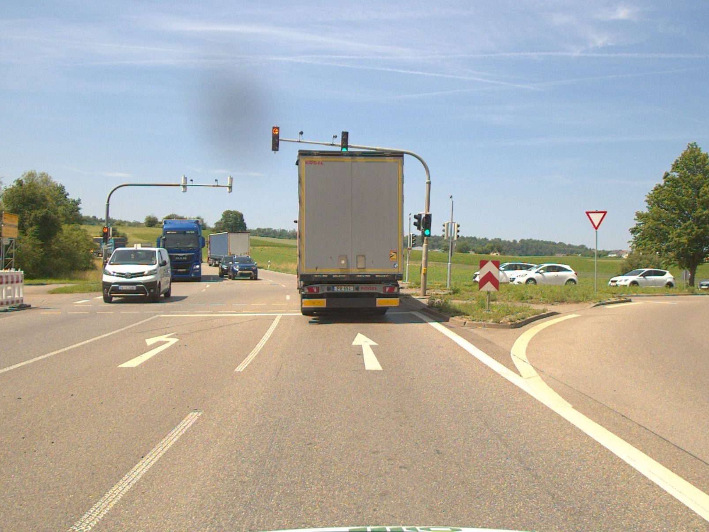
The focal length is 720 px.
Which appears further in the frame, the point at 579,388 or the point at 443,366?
the point at 443,366

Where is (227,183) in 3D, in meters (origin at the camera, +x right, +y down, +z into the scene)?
(-7.53, -4.66, 42.50)

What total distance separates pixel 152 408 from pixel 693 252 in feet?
189

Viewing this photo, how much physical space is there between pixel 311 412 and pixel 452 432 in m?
1.53

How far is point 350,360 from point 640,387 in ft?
13.9

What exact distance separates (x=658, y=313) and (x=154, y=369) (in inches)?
696

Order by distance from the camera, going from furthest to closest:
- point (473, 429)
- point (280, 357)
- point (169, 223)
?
point (169, 223)
point (280, 357)
point (473, 429)

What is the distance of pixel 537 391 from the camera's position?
8625 mm

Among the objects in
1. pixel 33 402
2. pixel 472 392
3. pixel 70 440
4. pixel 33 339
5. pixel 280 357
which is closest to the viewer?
pixel 70 440

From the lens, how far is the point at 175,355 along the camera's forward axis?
11428 millimetres

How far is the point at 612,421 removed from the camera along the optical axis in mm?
7115

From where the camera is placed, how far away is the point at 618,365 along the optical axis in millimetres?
11298

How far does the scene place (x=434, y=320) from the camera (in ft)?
58.7

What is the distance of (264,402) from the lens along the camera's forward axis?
7.74 metres

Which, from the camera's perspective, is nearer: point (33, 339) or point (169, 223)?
point (33, 339)

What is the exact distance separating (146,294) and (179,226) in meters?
22.8

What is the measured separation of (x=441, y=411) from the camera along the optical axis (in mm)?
7395

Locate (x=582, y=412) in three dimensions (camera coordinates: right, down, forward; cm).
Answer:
(236, 145, 736)

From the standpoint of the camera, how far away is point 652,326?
1790 centimetres

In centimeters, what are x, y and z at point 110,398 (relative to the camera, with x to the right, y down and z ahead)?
(-268, 138, 789)

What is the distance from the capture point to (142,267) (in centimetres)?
2541

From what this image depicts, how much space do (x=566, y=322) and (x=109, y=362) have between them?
11.5 metres

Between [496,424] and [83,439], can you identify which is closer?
[83,439]
